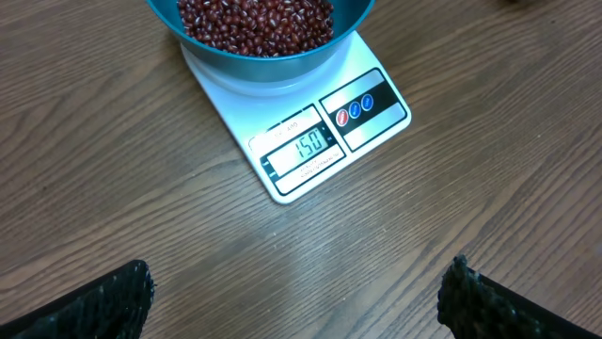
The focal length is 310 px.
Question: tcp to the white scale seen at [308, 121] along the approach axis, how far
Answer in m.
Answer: ~0.188 m

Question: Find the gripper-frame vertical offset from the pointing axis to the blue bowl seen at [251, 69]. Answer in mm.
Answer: 43 mm up

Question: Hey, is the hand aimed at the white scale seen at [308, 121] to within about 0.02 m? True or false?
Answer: true

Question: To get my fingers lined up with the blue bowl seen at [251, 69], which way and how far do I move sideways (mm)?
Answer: 34 mm to the left

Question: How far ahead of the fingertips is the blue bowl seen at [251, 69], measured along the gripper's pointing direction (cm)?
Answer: ~14.3 cm

